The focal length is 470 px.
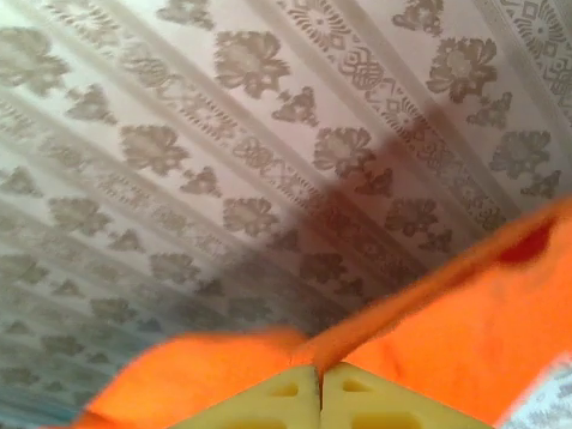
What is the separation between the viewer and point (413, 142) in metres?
0.48

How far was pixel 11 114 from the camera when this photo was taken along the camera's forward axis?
1.509 feet

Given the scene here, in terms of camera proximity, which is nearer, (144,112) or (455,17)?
(455,17)

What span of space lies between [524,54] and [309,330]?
497 millimetres

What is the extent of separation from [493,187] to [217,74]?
13.07 inches

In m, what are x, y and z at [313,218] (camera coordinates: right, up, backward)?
(0.034, -0.005, -0.561)

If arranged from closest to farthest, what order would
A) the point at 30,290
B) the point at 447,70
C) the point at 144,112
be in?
the point at 447,70, the point at 144,112, the point at 30,290

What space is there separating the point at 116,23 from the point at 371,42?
0.711 ft

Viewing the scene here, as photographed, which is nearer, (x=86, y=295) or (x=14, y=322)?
(x=86, y=295)

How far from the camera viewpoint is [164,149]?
0.49 meters

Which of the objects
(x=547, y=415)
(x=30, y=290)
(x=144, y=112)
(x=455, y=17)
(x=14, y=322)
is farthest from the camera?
(x=14, y=322)

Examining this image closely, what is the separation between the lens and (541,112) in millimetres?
454

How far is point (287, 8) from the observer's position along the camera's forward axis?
15.18 inches

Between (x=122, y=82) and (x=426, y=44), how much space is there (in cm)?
27.7

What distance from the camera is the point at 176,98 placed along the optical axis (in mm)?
447

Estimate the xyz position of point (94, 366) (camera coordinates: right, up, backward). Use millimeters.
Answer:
(-323, -256, -809)

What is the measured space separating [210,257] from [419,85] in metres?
0.33

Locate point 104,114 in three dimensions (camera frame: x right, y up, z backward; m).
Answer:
(-0.174, 0.097, -0.459)

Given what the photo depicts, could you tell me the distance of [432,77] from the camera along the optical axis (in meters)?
0.43

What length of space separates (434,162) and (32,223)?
1.538 feet

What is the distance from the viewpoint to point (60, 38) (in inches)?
16.00

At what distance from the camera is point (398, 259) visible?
617 mm

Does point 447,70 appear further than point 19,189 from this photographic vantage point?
No
